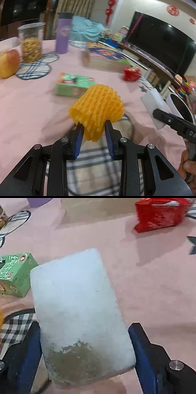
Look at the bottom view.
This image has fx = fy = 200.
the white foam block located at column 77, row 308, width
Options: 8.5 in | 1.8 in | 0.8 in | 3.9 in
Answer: 1.8 in
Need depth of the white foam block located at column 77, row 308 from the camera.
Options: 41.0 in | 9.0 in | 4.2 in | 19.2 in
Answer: 4.2 in
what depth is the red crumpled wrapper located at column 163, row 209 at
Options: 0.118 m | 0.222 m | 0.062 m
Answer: 0.222 m
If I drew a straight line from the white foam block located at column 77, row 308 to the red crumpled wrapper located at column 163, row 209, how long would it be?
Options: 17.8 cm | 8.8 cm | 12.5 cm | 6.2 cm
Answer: 17.8 cm
